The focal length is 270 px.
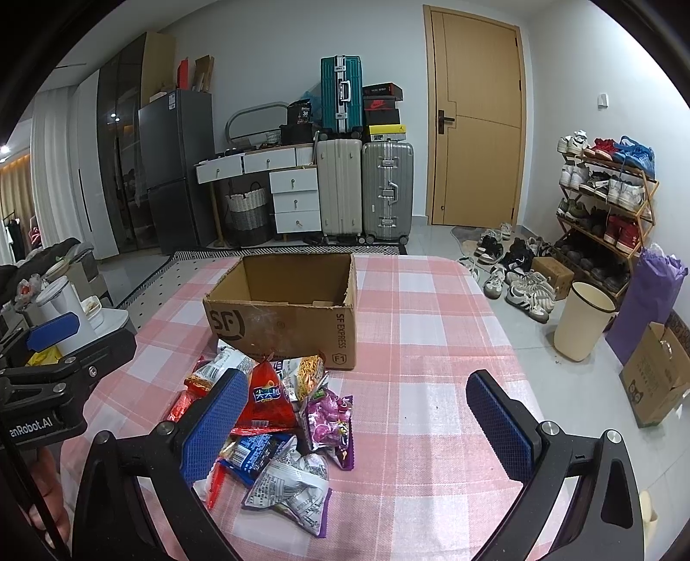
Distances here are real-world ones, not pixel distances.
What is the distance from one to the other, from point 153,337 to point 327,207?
1798 millimetres

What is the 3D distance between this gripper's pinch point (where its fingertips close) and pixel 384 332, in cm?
33.0

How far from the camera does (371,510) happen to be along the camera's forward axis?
208 mm

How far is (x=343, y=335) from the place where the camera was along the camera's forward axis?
1.127 ft

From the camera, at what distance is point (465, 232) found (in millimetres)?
2404

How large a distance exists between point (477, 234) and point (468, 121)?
1.149 metres

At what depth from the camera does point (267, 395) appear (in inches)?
10.14

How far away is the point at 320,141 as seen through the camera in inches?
68.43

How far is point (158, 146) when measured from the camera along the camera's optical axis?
1.639 m

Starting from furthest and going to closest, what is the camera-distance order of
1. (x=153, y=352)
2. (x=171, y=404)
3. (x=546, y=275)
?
1. (x=546, y=275)
2. (x=153, y=352)
3. (x=171, y=404)

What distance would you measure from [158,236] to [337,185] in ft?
6.520

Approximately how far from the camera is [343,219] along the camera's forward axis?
2.080m

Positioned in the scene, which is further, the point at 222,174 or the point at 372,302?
the point at 222,174

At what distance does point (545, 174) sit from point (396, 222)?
1644mm

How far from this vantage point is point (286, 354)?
36.8 cm

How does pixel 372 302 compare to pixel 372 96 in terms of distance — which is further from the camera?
pixel 372 96

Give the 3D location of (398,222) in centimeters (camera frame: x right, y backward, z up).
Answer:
(33.2, -203.9, 60.9)

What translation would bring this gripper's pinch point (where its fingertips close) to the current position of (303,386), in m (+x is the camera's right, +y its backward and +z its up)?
(-0.065, -0.171, -0.068)

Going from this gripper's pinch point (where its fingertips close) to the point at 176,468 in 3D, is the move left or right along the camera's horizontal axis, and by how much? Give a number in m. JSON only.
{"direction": "left", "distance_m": 0.050}

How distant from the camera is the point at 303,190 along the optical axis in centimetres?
195.6

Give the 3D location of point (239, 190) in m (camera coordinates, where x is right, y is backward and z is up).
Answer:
(-1.070, -2.107, 0.985)

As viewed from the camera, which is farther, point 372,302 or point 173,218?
point 173,218

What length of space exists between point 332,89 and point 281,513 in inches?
89.40

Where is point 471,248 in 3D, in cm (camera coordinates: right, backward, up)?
(97.5, -209.3, 42.8)

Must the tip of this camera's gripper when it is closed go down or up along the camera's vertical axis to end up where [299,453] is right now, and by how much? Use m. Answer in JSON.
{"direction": "down", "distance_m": 0.123}

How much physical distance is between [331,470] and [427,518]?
121 millimetres

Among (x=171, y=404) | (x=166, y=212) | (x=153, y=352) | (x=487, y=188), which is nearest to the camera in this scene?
(x=171, y=404)
